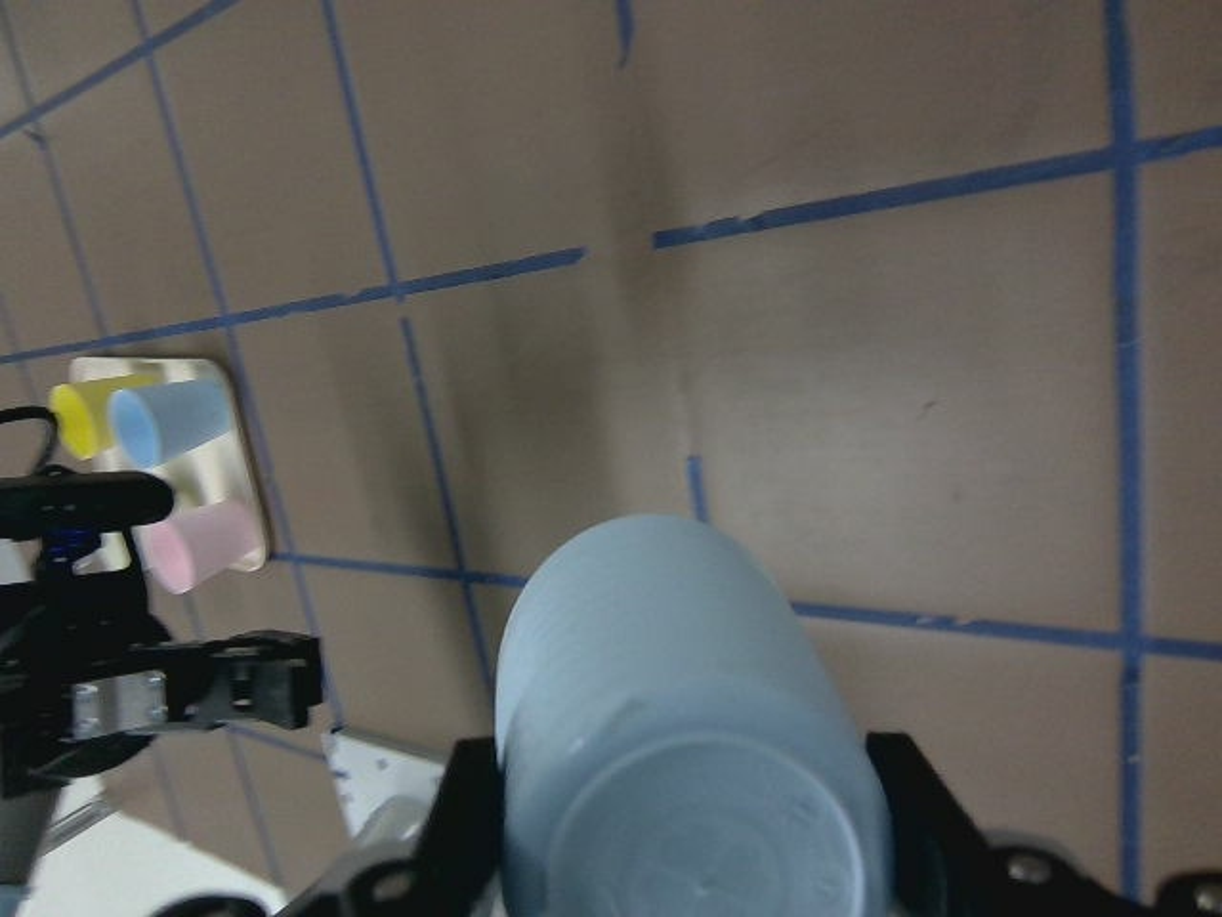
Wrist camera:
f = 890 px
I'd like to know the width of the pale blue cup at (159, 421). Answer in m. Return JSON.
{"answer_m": 0.065}

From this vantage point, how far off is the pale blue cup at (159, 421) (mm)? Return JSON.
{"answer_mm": 798}

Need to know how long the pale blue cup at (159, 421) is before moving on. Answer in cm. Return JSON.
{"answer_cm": 10.9}

